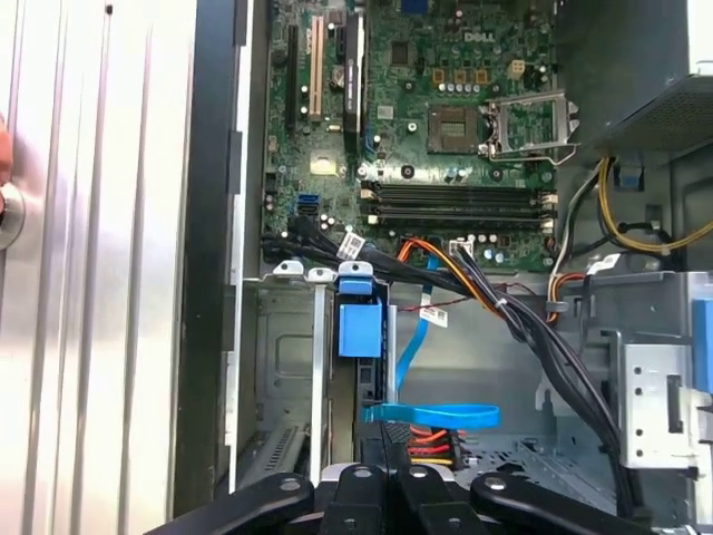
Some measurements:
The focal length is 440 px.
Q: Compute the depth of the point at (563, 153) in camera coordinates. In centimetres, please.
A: ~35.4 cm
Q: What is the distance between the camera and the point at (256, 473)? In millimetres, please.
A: ~257 mm
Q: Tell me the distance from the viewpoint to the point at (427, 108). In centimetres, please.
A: ~37.7 cm
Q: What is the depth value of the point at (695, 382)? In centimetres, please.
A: ~21.6 cm
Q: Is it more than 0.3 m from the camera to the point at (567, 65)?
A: yep
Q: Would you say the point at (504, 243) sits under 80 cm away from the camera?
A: yep
